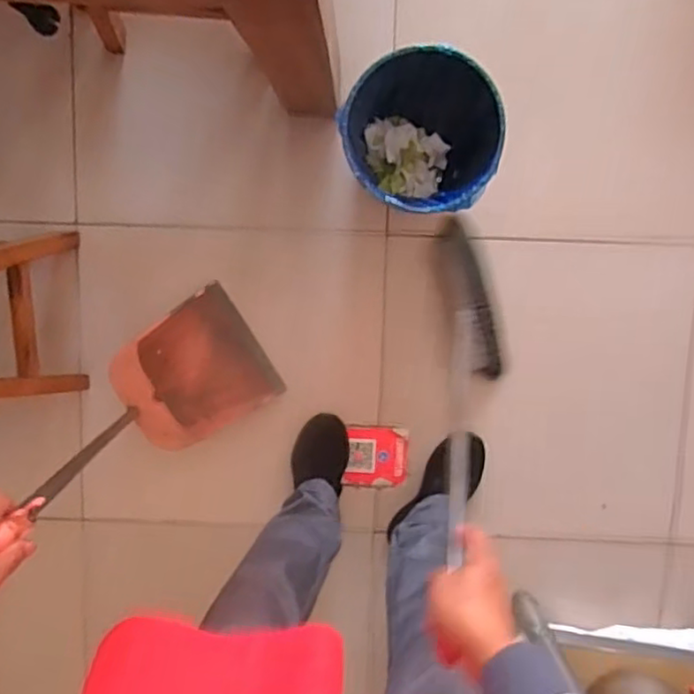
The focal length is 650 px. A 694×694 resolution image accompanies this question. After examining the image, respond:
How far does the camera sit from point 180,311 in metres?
1.277

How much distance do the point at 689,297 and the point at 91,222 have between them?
115.7 cm

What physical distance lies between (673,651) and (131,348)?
120.8cm

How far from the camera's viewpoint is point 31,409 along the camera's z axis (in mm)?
1356

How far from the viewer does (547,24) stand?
4.051 feet

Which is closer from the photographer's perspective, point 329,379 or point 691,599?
point 329,379

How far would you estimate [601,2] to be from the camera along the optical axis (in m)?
1.211

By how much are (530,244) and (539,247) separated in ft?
0.065

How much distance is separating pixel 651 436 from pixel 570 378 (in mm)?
202

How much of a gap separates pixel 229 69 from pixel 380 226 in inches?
16.01

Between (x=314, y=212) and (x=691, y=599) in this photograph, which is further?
(x=691, y=599)

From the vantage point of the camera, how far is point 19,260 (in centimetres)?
111.6

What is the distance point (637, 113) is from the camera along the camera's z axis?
1266mm

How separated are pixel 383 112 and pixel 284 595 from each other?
834 millimetres

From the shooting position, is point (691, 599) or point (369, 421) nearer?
point (369, 421)

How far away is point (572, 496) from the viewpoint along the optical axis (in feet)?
4.324

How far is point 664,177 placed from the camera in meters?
1.277

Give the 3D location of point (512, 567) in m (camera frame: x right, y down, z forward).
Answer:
(0.338, 0.450, 1.336)

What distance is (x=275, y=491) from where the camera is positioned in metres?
1.322

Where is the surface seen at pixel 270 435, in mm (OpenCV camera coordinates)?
(-154, 179, 1318)

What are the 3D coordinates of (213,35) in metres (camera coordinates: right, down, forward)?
(-0.247, -0.575, 1.210)
